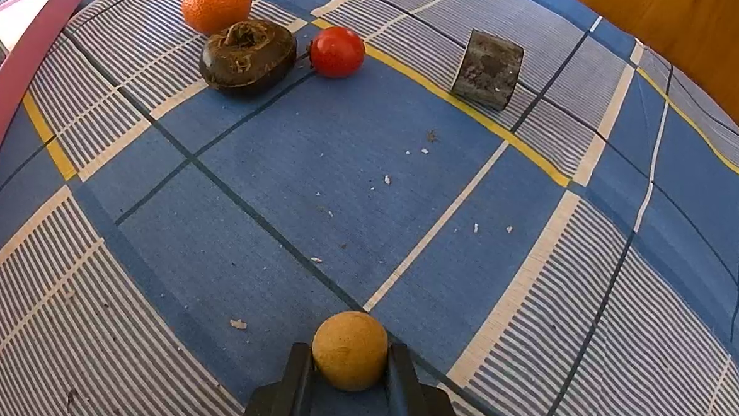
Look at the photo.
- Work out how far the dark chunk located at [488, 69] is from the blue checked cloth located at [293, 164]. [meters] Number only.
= 0.097
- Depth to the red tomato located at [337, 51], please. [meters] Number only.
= 0.163
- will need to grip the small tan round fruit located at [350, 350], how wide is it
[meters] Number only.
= 0.025
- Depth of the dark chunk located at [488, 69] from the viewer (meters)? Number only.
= 0.152
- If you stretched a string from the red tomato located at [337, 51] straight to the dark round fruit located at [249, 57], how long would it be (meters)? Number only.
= 0.041
